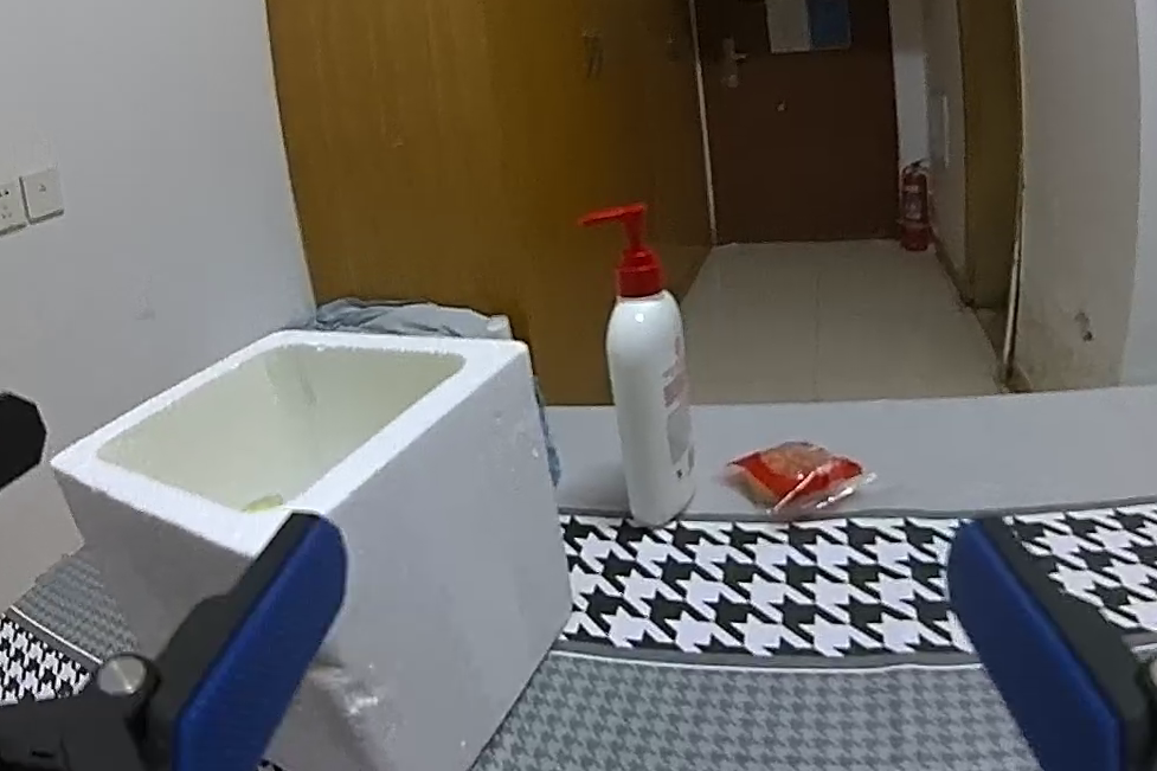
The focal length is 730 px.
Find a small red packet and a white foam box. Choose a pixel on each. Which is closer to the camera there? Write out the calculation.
Small red packet: pixel (797, 475), depth ≈ 44.5 cm
White foam box: pixel (416, 443), depth ≈ 25.2 cm
Depths: 25.2 < 44.5
Closer: white foam box
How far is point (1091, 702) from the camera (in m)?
0.063
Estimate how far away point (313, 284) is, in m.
1.706
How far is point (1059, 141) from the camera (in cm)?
153.2
